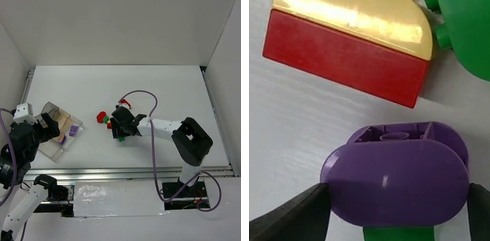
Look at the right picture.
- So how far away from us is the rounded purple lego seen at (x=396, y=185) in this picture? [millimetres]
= 137
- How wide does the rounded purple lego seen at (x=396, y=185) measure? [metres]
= 0.060
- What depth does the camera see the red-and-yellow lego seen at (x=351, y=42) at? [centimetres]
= 12.8
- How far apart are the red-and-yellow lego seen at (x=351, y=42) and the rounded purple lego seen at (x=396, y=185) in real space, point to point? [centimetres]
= 5.6
